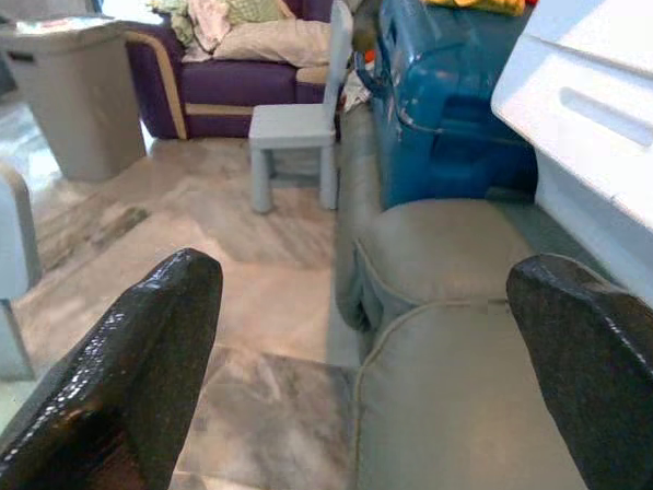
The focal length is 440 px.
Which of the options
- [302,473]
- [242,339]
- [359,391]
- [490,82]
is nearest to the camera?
[359,391]

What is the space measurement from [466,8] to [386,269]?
1.536 feet

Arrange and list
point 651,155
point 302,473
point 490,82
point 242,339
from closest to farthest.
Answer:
1. point 651,155
2. point 490,82
3. point 302,473
4. point 242,339

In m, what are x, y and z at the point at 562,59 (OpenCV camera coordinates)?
(0.230, -0.180, 0.421)

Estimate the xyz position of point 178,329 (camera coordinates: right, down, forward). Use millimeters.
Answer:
(-25, 14, 75)

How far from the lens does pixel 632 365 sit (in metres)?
0.062

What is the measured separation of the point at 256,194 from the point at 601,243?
1.091m

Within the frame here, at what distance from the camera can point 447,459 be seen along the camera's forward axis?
32.6 centimetres

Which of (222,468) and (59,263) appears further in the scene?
(59,263)

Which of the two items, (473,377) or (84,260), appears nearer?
(473,377)

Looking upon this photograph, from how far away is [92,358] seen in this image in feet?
0.200

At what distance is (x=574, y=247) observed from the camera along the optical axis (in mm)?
488

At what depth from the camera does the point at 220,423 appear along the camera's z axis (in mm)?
888

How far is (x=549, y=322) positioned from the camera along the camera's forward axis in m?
0.084

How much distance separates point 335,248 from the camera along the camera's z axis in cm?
128.6

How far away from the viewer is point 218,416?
0.899 metres

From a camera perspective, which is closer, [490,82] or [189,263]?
[189,263]

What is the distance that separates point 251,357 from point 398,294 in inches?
24.17

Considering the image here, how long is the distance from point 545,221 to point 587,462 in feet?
1.690

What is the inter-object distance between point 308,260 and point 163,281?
1.167 m

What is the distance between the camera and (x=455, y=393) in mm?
360

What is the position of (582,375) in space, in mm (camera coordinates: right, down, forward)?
(43, 22, 74)

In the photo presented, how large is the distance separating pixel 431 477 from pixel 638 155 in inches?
11.31
